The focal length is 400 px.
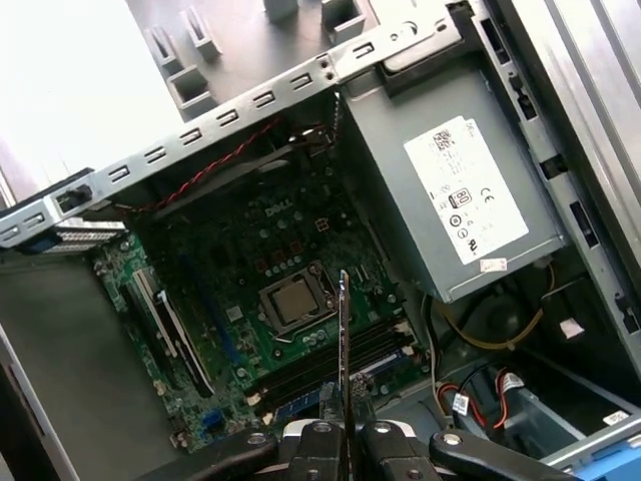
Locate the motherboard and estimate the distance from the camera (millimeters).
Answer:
(289, 262), 362 millimeters

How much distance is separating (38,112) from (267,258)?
10.49 inches

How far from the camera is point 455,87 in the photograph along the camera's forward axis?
0.736 feet

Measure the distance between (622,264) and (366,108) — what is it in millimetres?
165

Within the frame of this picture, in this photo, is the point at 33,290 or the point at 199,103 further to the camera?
the point at 199,103

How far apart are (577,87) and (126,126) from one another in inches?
17.11

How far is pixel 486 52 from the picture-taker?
0.704 ft

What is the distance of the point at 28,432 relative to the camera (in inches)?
8.62

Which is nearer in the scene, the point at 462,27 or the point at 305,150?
the point at 462,27

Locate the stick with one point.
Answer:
(345, 341)

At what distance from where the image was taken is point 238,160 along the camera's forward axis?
0.23m

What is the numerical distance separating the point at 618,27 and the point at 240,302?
442 mm

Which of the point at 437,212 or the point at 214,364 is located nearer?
the point at 437,212

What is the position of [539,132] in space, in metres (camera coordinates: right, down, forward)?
(0.120, -0.062, 0.215)

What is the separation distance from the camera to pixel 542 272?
307 millimetres

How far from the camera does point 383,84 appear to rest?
222 millimetres

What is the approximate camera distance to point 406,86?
22.1 centimetres

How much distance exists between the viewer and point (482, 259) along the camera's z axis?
8.92 inches

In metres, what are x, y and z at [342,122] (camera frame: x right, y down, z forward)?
(0.016, -0.083, 0.268)
